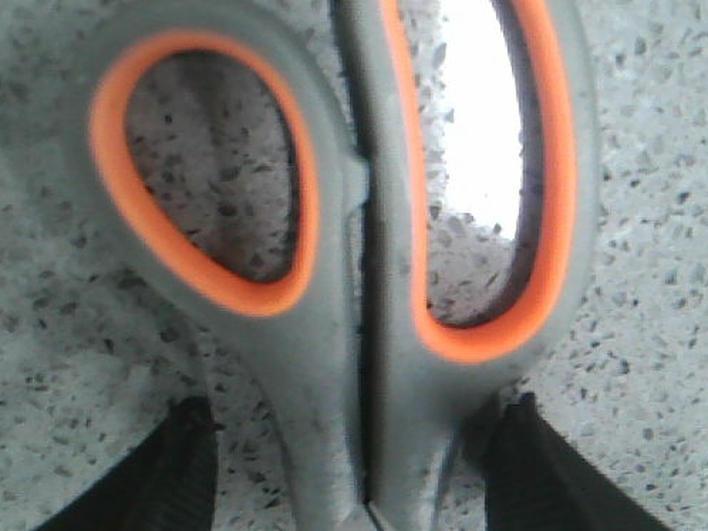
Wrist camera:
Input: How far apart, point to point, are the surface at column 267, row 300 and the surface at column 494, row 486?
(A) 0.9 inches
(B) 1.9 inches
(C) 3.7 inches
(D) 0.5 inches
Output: B
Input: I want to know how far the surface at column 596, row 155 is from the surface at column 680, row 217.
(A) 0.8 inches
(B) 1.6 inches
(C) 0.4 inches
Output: A
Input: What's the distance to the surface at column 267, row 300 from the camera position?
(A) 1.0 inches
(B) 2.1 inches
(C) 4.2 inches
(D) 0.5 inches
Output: C
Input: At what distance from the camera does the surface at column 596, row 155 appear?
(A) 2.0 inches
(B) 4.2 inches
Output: B
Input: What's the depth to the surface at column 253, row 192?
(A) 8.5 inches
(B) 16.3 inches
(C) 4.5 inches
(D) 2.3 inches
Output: C
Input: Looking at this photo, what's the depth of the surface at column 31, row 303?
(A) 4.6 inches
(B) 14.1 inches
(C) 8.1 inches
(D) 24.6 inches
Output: A
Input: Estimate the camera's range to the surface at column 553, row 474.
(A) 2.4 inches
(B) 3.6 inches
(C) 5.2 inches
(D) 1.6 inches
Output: B
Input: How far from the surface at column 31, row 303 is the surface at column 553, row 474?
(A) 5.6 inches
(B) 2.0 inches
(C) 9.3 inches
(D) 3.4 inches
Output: D
